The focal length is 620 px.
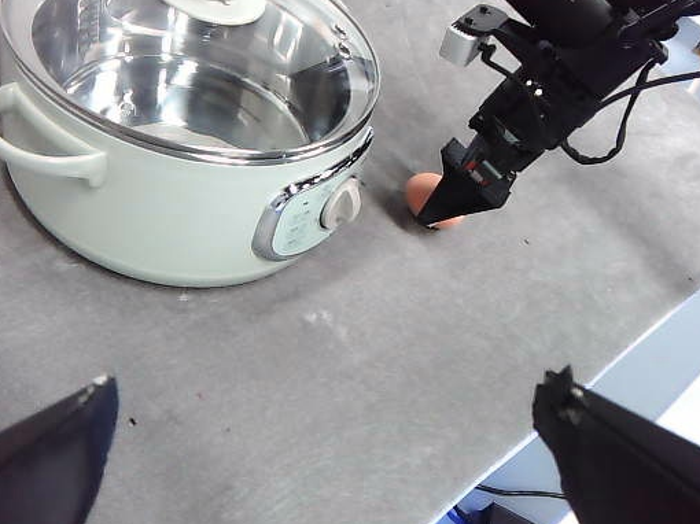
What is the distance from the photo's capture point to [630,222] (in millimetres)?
673

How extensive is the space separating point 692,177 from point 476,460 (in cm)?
53.1

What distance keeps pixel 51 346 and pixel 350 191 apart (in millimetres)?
213

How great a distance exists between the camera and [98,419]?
117 mm

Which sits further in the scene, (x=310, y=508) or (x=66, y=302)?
(x=66, y=302)

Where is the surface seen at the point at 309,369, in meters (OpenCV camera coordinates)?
(-0.028, 0.075, 0.432)

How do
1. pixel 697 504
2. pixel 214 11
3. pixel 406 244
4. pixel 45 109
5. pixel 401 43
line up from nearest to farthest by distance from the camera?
pixel 697 504
pixel 45 109
pixel 214 11
pixel 406 244
pixel 401 43

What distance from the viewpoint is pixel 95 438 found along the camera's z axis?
0.115 metres

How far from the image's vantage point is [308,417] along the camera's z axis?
0.409 meters

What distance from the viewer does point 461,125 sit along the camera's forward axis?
688 mm

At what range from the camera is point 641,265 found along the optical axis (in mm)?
632

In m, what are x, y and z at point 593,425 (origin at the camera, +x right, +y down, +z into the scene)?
(0.042, 0.029, 0.110)

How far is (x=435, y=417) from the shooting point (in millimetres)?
441

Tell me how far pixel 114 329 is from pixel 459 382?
0.248 meters

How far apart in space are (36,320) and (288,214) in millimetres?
174

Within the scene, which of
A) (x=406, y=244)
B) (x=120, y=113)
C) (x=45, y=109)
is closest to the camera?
(x=45, y=109)

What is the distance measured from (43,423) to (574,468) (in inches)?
3.76

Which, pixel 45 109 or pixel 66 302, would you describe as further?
pixel 66 302

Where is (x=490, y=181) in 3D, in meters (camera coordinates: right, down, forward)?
(0.109, -0.062, 0.488)

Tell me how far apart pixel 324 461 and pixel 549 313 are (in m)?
0.256

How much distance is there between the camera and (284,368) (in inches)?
16.77

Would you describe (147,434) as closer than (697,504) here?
No

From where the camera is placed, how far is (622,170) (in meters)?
0.733
